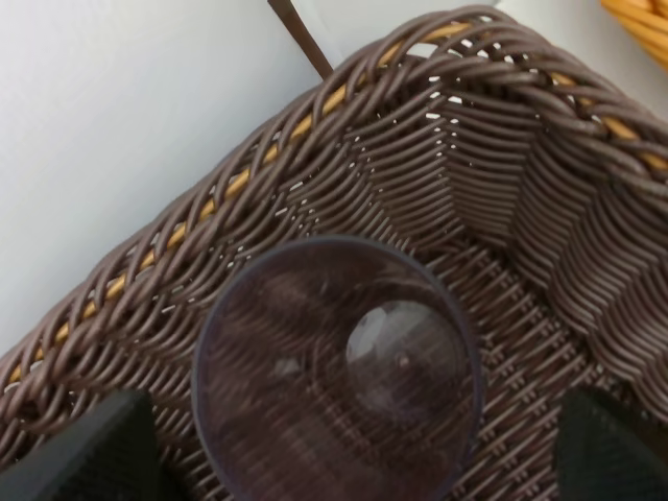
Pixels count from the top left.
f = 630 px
Where along the depth axis is the point at column 116, row 388, counting from the camera in cm? -> 20.5 cm
What's the distance to the point at column 230, row 208 from the camera position in cm? -> 17.6 cm
How far from the point at column 334, row 406 is the point at column 583, row 430 in cm? -> 15.1 cm
How far does the point at column 230, row 208 sit from the point at column 427, row 237 in cm? -> 8.5 cm
